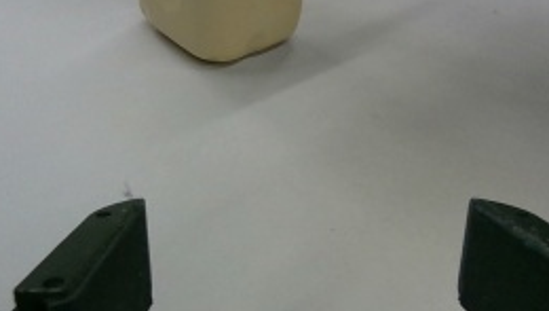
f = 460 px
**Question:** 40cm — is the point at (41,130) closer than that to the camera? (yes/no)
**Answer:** Yes.

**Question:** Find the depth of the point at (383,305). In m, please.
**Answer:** Around 0.179m.

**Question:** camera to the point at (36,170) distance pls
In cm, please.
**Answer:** Around 20.5cm.

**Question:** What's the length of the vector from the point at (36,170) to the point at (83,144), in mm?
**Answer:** Around 25mm.

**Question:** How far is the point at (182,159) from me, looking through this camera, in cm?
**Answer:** Around 22.3cm.

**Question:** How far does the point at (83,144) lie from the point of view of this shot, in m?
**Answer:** Around 0.221m.

